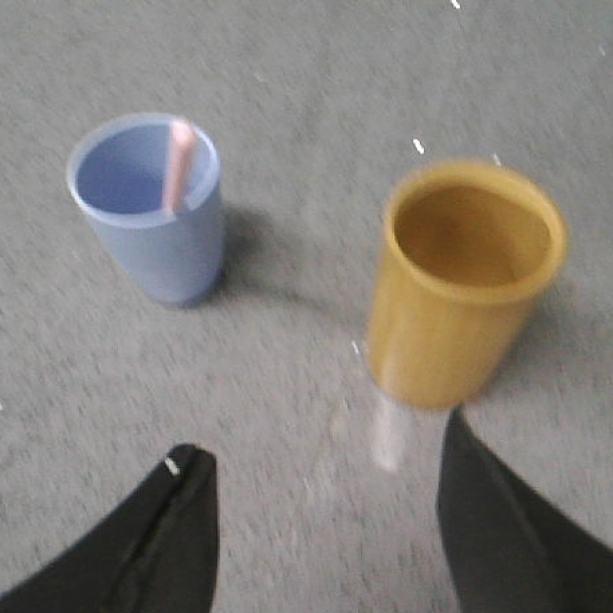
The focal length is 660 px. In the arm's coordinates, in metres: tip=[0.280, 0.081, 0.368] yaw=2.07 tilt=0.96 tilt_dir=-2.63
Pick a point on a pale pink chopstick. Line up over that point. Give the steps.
Pale pink chopstick: pixel (183, 133)
Spot straight below the gripper: below the picture
Error right in the picture: about -0.068 m
Error up in the picture: about 0.215 m
Picture right, in the arm's axes = (cos(yaw), sin(yaw)) = (cos(2.07), sin(2.07)) = (-0.479, 0.878)
Picture up, in the arm's axes = (-sin(yaw), cos(yaw)) = (-0.878, -0.479)
Move = error right * picture right + error up * picture up = -0.068 * (-0.479, 0.878) + 0.215 * (-0.878, -0.479) = (-0.156, -0.163) m
Target = tip + move = (0.280, 0.081) + (-0.156, -0.163) = (0.124, -0.082) m
Distance to move = sqrt((-0.156)^2 + (-0.163)^2) = 0.226 m
Lined up before the move (within 0.02 m)? 0.226 >= 0.02, so no
